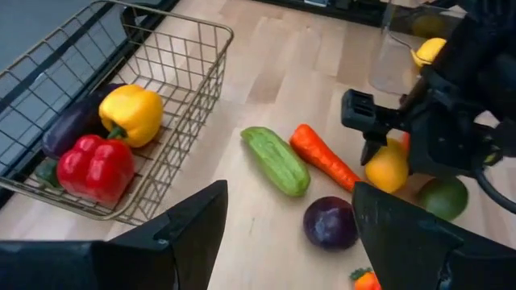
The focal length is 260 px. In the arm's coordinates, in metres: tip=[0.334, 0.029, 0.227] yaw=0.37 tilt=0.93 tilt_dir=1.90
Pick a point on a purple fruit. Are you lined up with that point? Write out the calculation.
Purple fruit: at (328, 220)
Spot straight below the gripper: (256, 275)
Offset right in the image ≈ 0.082 m
Offset up in the image ≈ 0.054 m
Image right, in the arm's axes = (cos(yaw), sin(yaw)) = (cos(0.37), sin(0.37)) = (0.932, 0.362)
Image up, in the arm's axes = (-sin(yaw), cos(yaw)) = (-0.362, 0.932)
Move = offset right · image right + offset up · image up = 0.082 · (0.932, 0.362) + 0.054 · (-0.362, 0.932) = (0.057, 0.080) m
Goal = tip + move = (0.334, 0.029) + (0.057, 0.080) = (0.391, 0.109) m
Length of the move = √(0.057² + 0.080²) = 0.098 m
Lined up (within 0.02 m)? 0.098 ≥ 0.02, so no
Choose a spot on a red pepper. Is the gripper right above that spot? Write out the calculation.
Red pepper: at (95, 166)
Spot straight below the gripper: (256, 275)
Offset right in the image ≈ -0.191 m
Offset up in the image ≈ 0.102 m
Image right, in the arm's axes = (cos(yaw), sin(yaw)) = (cos(0.37), sin(0.37)) = (0.932, 0.362)
Image up, in the arm's axes = (-sin(yaw), cos(yaw)) = (-0.362, 0.932)
Move = offset right · image right + offset up · image up = -0.191 · (0.932, 0.362) + 0.102 · (-0.362, 0.932) = (-0.215, 0.026) m
Goal = tip + move = (0.334, 0.029) + (-0.215, 0.026) = (0.119, 0.055) m
Length of the move = √((-0.215)² + 0.026²) = 0.217 m
Lined up (within 0.02 m)? 0.217 ≥ 0.02, so no
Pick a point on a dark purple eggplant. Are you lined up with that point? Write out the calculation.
Dark purple eggplant: at (77, 123)
Spot straight below the gripper: (256, 275)
Offset right in the image ≈ -0.242 m
Offset up in the image ≈ 0.170 m
Image right, in the arm's axes = (cos(yaw), sin(yaw)) = (cos(0.37), sin(0.37)) = (0.932, 0.362)
Image up, in the arm's axes = (-sin(yaw), cos(yaw)) = (-0.362, 0.932)
Move = offset right · image right + offset up · image up = -0.242 · (0.932, 0.362) + 0.170 · (-0.362, 0.932) = (-0.287, 0.071) m
Goal = tip + move = (0.334, 0.029) + (-0.287, 0.071) = (0.047, 0.100) m
Length of the move = √((-0.287)² + 0.071²) = 0.296 m
Lined up (within 0.02 m)? 0.296 ≥ 0.02, so no
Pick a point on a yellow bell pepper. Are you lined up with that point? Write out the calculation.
Yellow bell pepper: at (131, 105)
Spot straight below the gripper: (256, 275)
Offset right in the image ≈ -0.175 m
Offset up in the image ≈ 0.196 m
Image right, in the arm's axes = (cos(yaw), sin(yaw)) = (cos(0.37), sin(0.37)) = (0.932, 0.362)
Image up, in the arm's axes = (-sin(yaw), cos(yaw)) = (-0.362, 0.932)
Move = offset right · image right + offset up · image up = -0.175 · (0.932, 0.362) + 0.196 · (-0.362, 0.932) = (-0.234, 0.119) m
Goal = tip + move = (0.334, 0.029) + (-0.234, 0.119) = (0.100, 0.148) m
Length of the move = √((-0.234)² + 0.119²) = 0.263 m
Lined up (within 0.02 m)? 0.263 ≥ 0.02, so no
